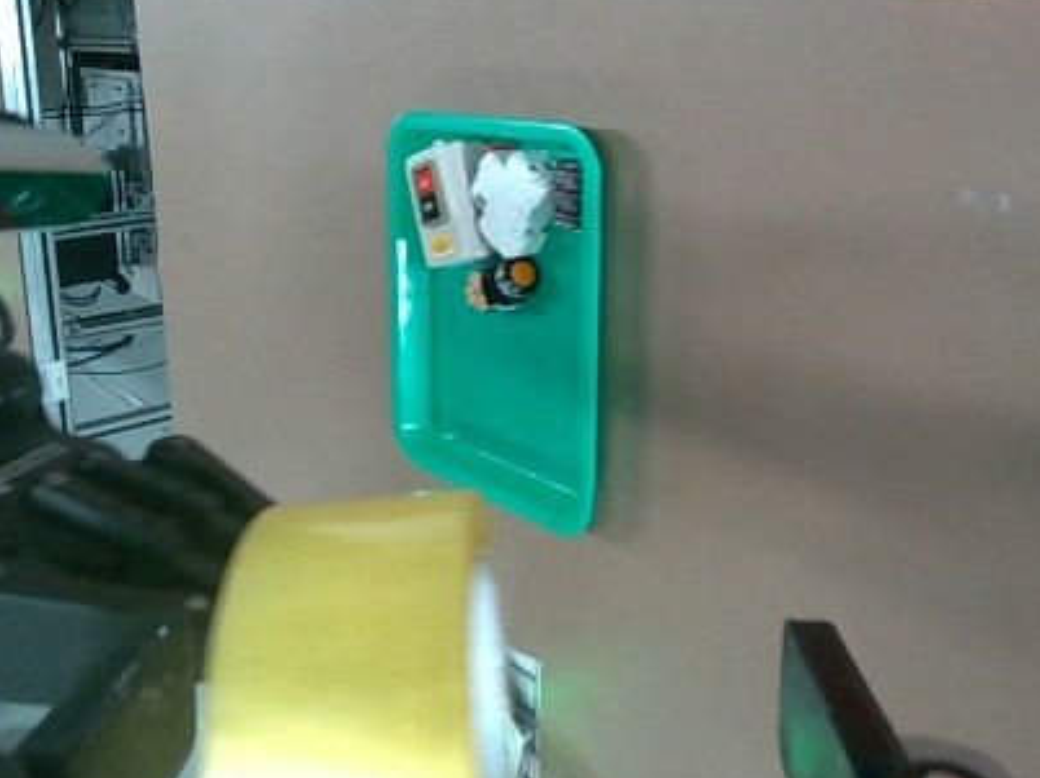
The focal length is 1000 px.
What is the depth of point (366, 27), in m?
0.960
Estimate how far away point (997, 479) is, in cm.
58.2
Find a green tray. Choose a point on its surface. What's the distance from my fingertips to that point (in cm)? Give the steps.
Where the fingertips would meet: pixel (496, 642), depth ~ 16.4 cm
Green tray: pixel (495, 389), depth ~ 89.0 cm
Ahead = object depth - fingertip depth = 89.0 - 16.4 = 72.6 cm
Right of the fingertips ~ -4.9 cm
Down from the fingertips ~ 3.9 cm
Distance = sqrt(ahead**2 + right**2 + down**2) = sqrt(72.6**2 + (-4.9)**2 + 3.9**2) = 72.9 cm
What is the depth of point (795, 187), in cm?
64.9
